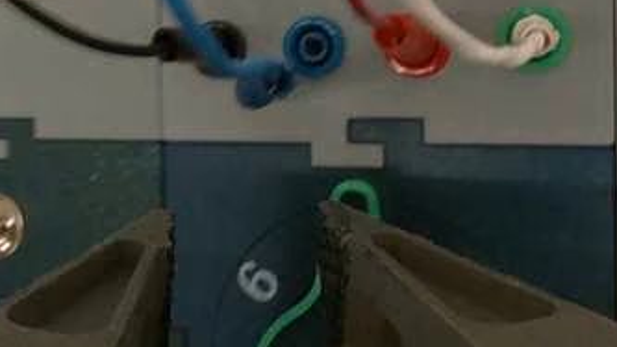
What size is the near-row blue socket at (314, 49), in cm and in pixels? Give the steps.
Physical span ~ 1.4 cm
Opposite edges: (314, 15), (314, 77)
Span in pixels = 77 - 15 = 62 px
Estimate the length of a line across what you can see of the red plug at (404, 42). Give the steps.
Physical span ~ 1.6 cm
Opposite edges: (384, 22), (435, 73)
Span in pixels = sqrt((435 - 384)**2 + (73 - 22)**2) = 72 px
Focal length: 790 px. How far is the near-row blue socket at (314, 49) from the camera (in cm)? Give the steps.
Distance = focal length * physical span / span in pixels = 790 * 1.4 / 62 = 17.8 cm
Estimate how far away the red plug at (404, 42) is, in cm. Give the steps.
Distance = focal length * physical span / span in pixels = 790 * 1.6 / 72 = 17.6 cm
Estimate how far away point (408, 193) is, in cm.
16.9
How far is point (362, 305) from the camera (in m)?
0.117
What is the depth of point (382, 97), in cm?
17.2
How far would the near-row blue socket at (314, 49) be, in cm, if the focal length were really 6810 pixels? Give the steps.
Distance = focal length * physical span / span in pixels = 6810 * 1.4 / 62 = 153.8 cm
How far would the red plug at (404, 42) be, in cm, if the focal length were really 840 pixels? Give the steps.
Distance = focal length * physical span / span in pixels = 840 * 1.6 / 72 = 18.7 cm
